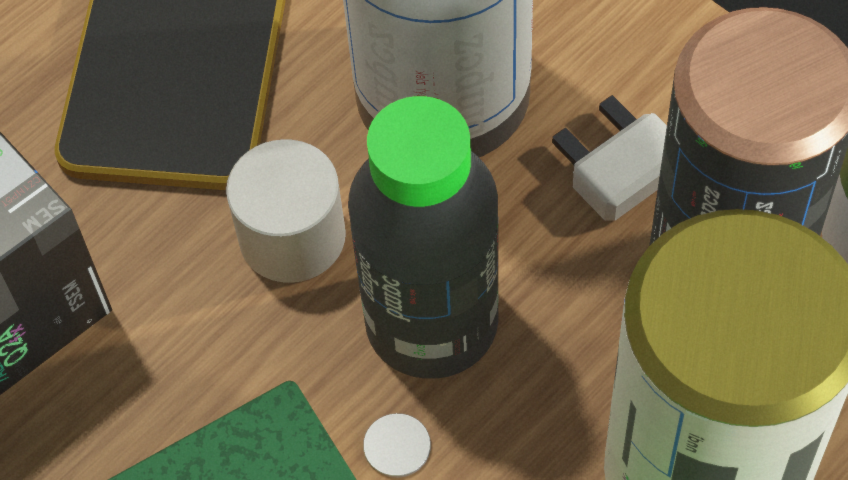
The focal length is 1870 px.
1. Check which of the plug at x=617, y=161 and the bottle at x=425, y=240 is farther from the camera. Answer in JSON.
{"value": "plug"}
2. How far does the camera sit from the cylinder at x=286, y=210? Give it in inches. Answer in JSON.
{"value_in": 24.8}
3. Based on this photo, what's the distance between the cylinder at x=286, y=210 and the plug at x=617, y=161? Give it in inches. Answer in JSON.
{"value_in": 4.7}
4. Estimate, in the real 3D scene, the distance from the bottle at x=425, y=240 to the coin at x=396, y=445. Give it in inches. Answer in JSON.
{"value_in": 3.7}
